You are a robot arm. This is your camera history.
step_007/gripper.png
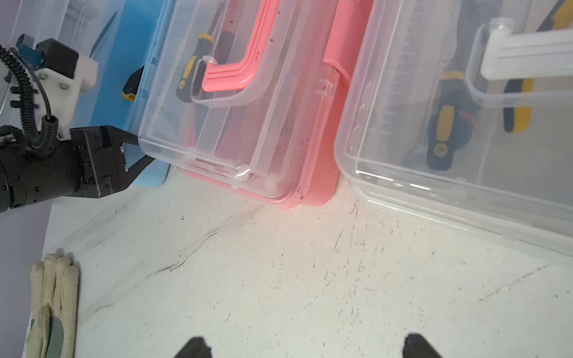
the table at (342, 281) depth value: 280 mm
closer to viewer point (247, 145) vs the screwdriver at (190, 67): Point (247, 145)
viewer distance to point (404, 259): 255 mm
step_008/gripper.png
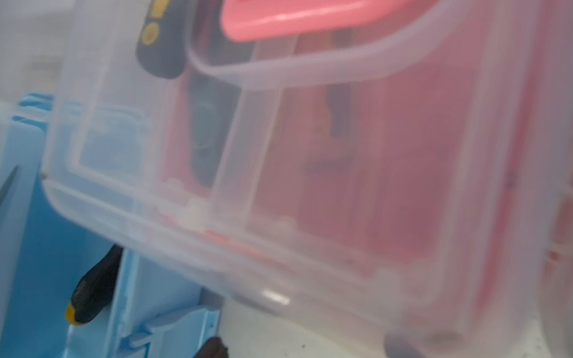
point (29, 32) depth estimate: 385 mm
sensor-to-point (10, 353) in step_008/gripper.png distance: 254 mm
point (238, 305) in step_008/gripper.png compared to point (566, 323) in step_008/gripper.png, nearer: Point (566, 323) in step_008/gripper.png
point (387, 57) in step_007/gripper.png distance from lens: 178 mm
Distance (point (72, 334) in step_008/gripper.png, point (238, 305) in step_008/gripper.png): 181 mm
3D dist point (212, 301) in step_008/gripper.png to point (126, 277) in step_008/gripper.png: 68 mm
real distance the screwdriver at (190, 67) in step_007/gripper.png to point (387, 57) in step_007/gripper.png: 167 mm
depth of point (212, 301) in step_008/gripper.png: 219 mm
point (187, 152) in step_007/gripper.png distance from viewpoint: 240 mm
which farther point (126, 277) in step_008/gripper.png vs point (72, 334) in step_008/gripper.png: Point (72, 334) in step_008/gripper.png
